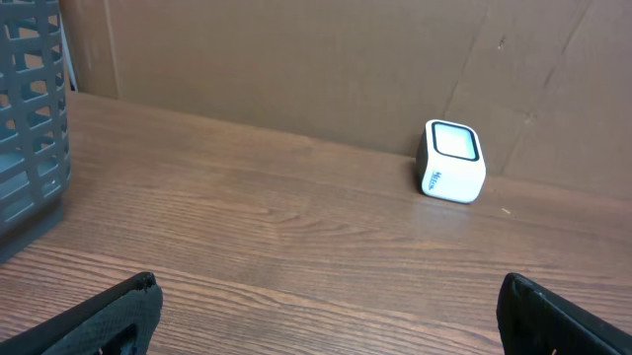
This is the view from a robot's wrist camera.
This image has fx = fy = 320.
How far do the fingertips need to slide left or right to match up with the grey basket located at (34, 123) (cm)? Positive means right. -> -23.3
How far should the end effector advance along its axis to be level with the grey basket (cm)? -> 18.2
